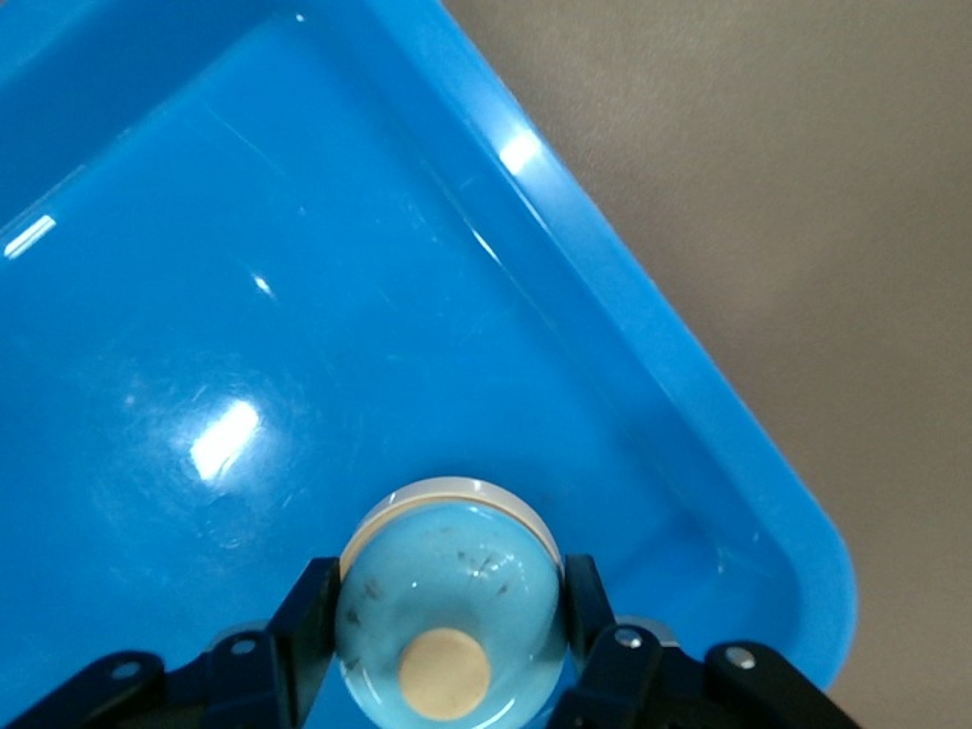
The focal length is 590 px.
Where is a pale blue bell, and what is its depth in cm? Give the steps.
Location: (448, 600)
Edge pixels: (337, 602), (559, 602)
Span in the image = 559 − 337 = 222 px
True span ≈ 5.2 cm
Distance = focal length × true span / span in the image = 590 × 5.2 / 222 = 13.8 cm
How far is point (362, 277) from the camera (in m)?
0.175
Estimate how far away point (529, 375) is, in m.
0.177
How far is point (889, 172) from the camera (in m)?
0.177
